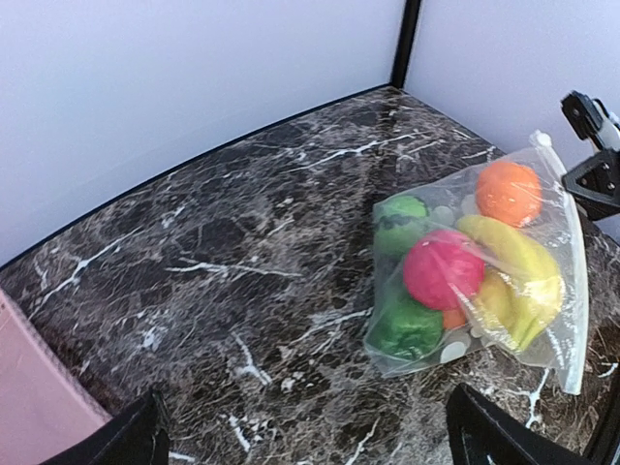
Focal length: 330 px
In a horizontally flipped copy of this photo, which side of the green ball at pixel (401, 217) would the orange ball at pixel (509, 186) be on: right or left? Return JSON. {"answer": "left"}
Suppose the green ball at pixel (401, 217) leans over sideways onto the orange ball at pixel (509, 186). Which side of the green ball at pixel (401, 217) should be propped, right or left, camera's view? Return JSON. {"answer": "right"}
